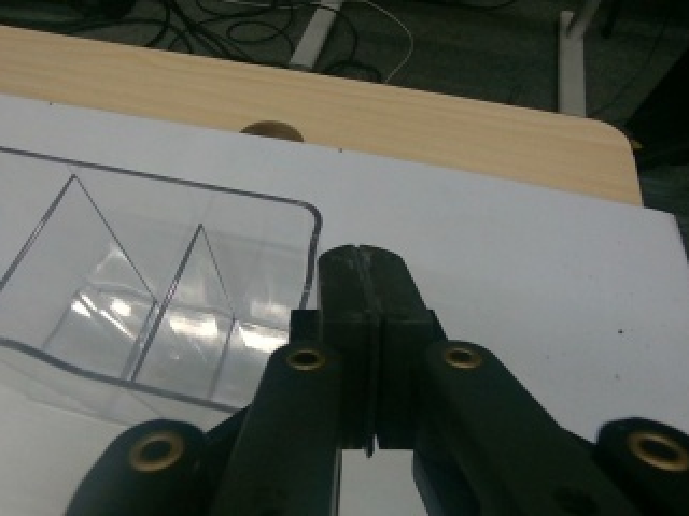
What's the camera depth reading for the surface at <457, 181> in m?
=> 0.283
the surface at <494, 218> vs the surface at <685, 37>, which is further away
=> surface at <685, 37>
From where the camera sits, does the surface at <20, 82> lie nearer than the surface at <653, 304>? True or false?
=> False.
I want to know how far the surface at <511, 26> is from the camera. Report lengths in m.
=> 1.497
